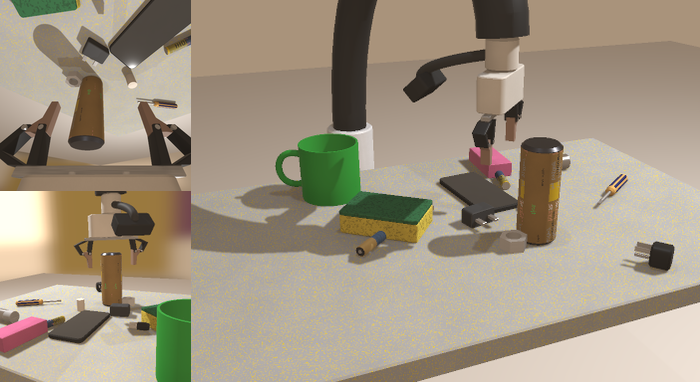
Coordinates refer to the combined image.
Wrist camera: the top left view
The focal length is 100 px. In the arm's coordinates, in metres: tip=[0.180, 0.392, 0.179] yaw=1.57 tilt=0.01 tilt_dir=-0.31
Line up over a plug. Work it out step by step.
Plug: at (94, 51)
Spot straight below the gripper: (99, 60)
Error right in the picture ≈ -0.007 m
Error up in the picture ≈ 0.028 m
Picture right, in the arm's axes = (cos(yaw), sin(yaw)) = (cos(1.57), sin(1.57)) = (0.001, 1.000)
Picture up, in the arm's axes = (-sin(yaw), cos(yaw)) = (-1.000, 0.001)
Move = error right × picture right + error up × picture up = -0.007 × (0.001, 1.000) + 0.028 × (-1.000, 0.001) = (-0.028, -0.007) m
New position = tip + move = (0.180, 0.392) + (-0.028, -0.007) = (0.152, 0.385) m
Length of the move = √((-0.028)² + (-0.007)²) = 0.029 m
Lined up already (within 0.02 m)? 0.029 ≥ 0.02, so no
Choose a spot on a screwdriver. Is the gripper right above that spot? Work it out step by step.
Screwdriver: at (163, 104)
Spot straight below the gripper: (99, 60)
Error right in the picture ≈ 0.180 m
Error up in the picture ≈ -0.132 m
Picture right, in the arm's axes = (cos(yaw), sin(yaw)) = (cos(1.57), sin(1.57)) = (0.001, 1.000)
Picture up, in the arm's axes = (-sin(yaw), cos(yaw)) = (-1.000, 0.001)
Move = error right × picture right + error up × picture up = 0.180 × (0.001, 1.000) + (-0.132) × (-1.000, 0.001) = (0.132, 0.180) m
New position = tip + move = (0.180, 0.392) + (0.132, 0.180) = (0.312, 0.572) m
Length of the move = √(0.132² + 0.180²) = 0.223 m
Lined up (within 0.02 m)? 0.223 ≥ 0.02, so no
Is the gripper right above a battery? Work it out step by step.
Battery: at (183, 43)
Spot straight below the gripper: (99, 60)
Error right in the picture ≈ 0.139 m
Error up in the picture ≈ 0.038 m
Picture right, in the arm's axes = (cos(yaw), sin(yaw)) = (cos(1.57), sin(1.57)) = (0.001, 1.000)
Picture up, in the arm's axes = (-sin(yaw), cos(yaw)) = (-1.000, 0.001)
Move = error right × picture right + error up × picture up = 0.139 × (0.001, 1.000) + 0.038 × (-1.000, 0.001) = (-0.038, 0.139) m
New position = tip + move = (0.180, 0.392) + (-0.038, 0.139) = (0.142, 0.531) m
Length of the move = √((-0.038)² + 0.139²) = 0.144 m
Lined up (within 0.02 m)? 0.144 ≥ 0.02, so no
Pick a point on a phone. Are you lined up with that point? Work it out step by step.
Phone: at (162, 19)
Spot straight below the gripper: (99, 60)
Error right in the picture ≈ 0.091 m
Error up in the picture ≈ 0.071 m
Picture right, in the arm's axes = (cos(yaw), sin(yaw)) = (cos(1.57), sin(1.57)) = (0.001, 1.000)
Picture up, in the arm's axes = (-sin(yaw), cos(yaw)) = (-1.000, 0.001)
Move = error right × picture right + error up × picture up = 0.091 × (0.001, 1.000) + 0.071 × (-1.000, 0.001) = (-0.071, 0.091) m
New position = tip + move = (0.180, 0.392) + (-0.071, 0.091) = (0.109, 0.483) m
Length of the move = √((-0.071)² + 0.091²) = 0.115 m
Lined up (within 0.02 m)? 0.115 ≥ 0.02, so no
